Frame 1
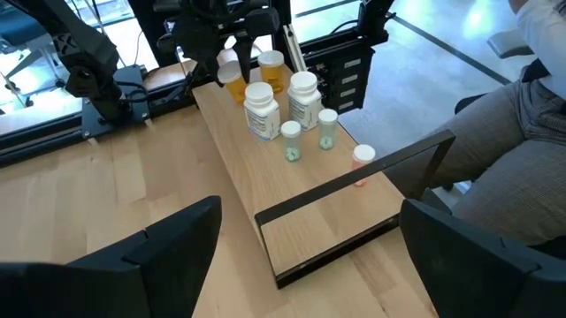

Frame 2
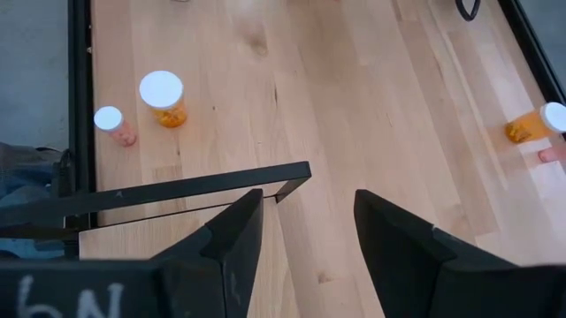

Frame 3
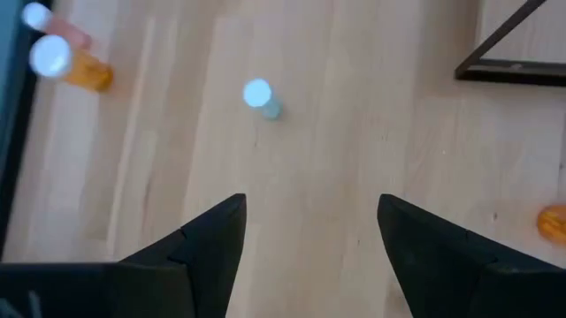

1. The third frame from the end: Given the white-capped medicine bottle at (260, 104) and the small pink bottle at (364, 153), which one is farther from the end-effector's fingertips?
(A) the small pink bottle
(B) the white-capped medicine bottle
(B) the white-capped medicine bottle
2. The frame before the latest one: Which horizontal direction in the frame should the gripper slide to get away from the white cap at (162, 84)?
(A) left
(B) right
(B) right
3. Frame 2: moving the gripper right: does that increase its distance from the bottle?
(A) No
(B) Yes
(B) Yes
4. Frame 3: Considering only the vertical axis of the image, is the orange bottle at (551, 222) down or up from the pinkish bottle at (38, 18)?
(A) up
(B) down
(B) down
